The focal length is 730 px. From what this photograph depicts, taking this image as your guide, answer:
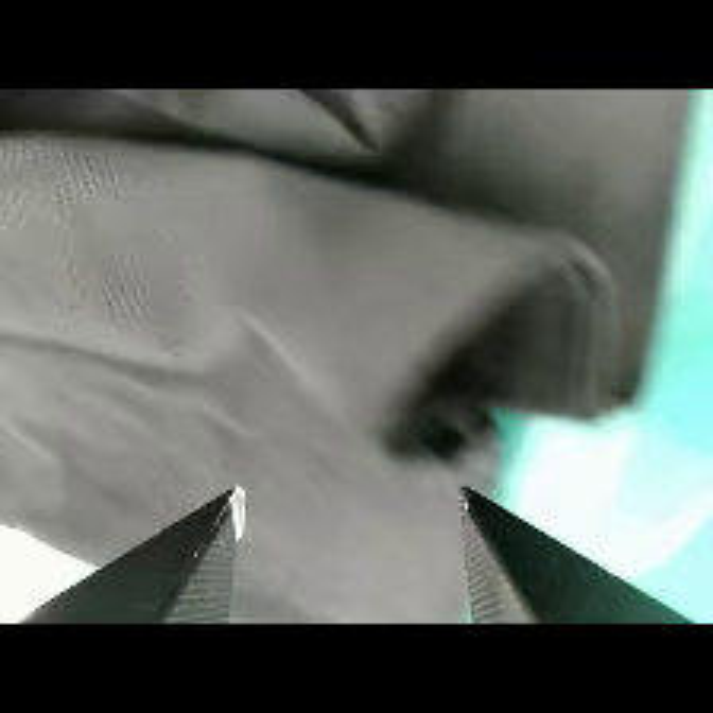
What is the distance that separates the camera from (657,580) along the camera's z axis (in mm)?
208

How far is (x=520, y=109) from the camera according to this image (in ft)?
0.605

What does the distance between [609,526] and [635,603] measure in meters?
0.103

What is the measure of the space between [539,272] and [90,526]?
21.9cm

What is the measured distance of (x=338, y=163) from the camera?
214 millimetres

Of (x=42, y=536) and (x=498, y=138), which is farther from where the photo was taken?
(x=42, y=536)

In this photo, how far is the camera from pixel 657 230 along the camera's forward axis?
0.179m

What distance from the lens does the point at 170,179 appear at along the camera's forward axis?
0.236m

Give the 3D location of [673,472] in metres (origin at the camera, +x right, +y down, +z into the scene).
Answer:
(0.097, 0.020, 0.196)

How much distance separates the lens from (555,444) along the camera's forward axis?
210 mm

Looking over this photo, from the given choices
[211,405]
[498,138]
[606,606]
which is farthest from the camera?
[211,405]

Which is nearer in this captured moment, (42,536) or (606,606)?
(606,606)

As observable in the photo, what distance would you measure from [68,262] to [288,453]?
10.6 centimetres

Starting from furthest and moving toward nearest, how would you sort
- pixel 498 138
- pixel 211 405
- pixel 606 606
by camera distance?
pixel 211 405, pixel 498 138, pixel 606 606

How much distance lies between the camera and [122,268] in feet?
0.844

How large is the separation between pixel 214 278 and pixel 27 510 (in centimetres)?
16.1

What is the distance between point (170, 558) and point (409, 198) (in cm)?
12.8

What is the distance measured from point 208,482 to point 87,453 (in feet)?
0.198

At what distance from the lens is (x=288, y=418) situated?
0.250m

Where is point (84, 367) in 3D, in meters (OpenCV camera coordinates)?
(-0.089, -0.011, 0.287)

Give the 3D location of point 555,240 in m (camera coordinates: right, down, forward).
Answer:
(0.064, -0.041, 0.189)

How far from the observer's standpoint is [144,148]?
0.778 feet

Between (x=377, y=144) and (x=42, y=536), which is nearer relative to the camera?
(x=377, y=144)
